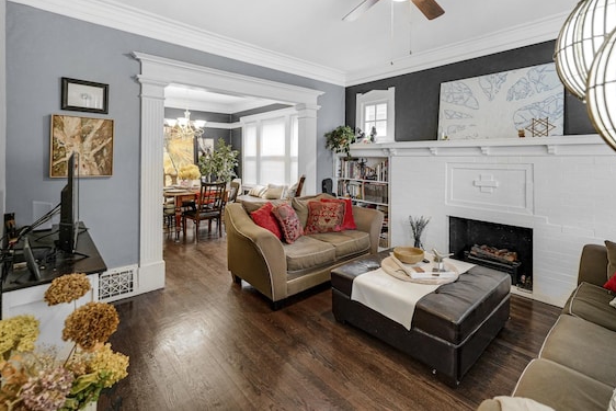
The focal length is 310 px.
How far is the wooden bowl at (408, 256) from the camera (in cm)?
260.0
